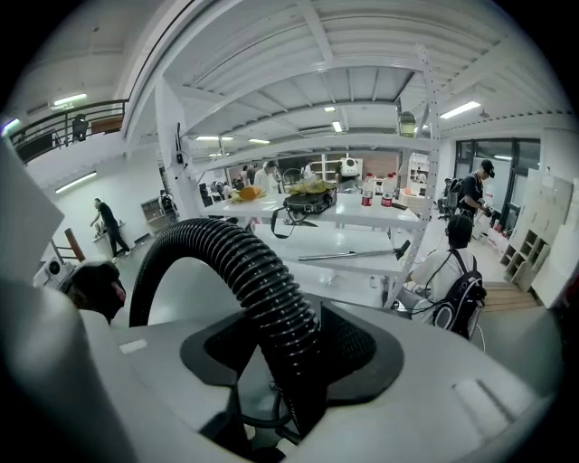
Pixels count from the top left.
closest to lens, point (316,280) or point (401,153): point (401,153)
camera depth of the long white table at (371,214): 0.71 m
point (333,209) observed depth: 0.85 m
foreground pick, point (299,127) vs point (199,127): point (199,127)
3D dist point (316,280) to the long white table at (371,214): 0.95 m
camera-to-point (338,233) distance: 1.31 m
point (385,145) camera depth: 0.51 m
